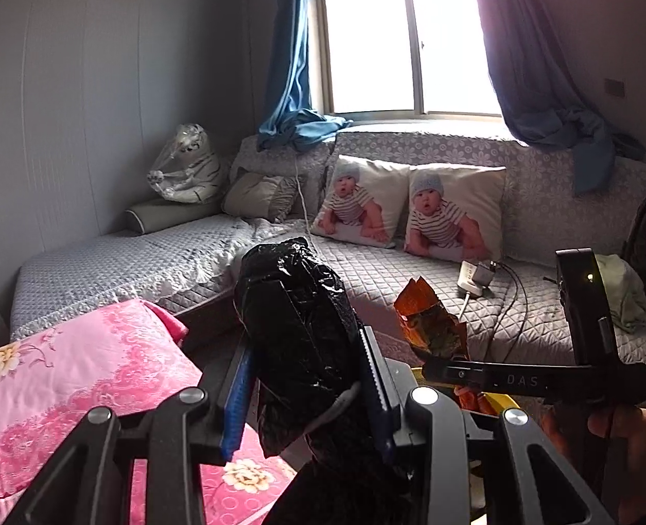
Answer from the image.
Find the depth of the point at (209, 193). 74.4 inches.
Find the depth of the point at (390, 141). 55.9 inches.
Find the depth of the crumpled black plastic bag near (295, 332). 4.3 inches.
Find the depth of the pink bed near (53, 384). 13.3 inches.
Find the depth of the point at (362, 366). 4.1 inches.
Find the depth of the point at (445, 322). 9.4 inches.
